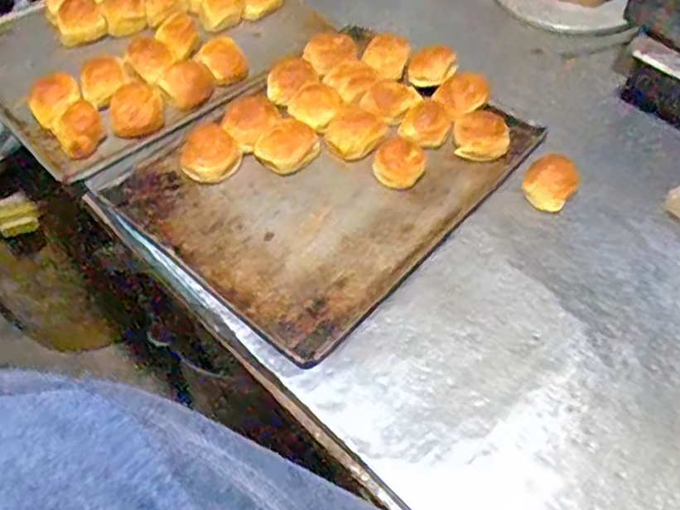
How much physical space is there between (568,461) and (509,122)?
429mm

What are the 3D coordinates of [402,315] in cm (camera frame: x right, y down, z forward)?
(6.4, 6.2, 67.2)

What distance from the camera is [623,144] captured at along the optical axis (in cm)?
82.0

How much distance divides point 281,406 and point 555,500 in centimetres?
25.7

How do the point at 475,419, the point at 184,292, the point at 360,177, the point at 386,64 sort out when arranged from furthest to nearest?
the point at 386,64 > the point at 360,177 > the point at 184,292 > the point at 475,419

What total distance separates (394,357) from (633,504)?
24.2 cm

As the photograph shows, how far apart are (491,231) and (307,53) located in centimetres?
35.6

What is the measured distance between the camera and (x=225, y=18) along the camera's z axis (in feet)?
3.053

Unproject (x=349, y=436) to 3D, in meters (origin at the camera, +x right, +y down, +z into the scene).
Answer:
(0.008, 0.163, 0.588)

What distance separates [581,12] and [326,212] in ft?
1.731

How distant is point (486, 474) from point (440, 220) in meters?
0.287

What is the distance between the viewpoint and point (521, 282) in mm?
699

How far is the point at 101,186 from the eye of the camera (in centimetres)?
75.8

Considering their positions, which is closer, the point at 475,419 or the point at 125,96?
the point at 475,419

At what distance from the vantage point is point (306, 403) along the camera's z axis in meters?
0.606

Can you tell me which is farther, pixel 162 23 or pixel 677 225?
pixel 162 23

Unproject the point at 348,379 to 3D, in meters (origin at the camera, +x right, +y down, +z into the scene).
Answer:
(0.008, 0.119, 0.624)

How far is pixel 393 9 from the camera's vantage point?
1.037 metres

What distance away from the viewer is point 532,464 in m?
0.583

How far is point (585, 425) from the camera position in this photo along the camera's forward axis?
605mm

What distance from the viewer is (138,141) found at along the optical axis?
31.16 inches

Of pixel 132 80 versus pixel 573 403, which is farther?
pixel 132 80

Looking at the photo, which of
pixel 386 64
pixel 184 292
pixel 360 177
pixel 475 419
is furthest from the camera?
pixel 386 64
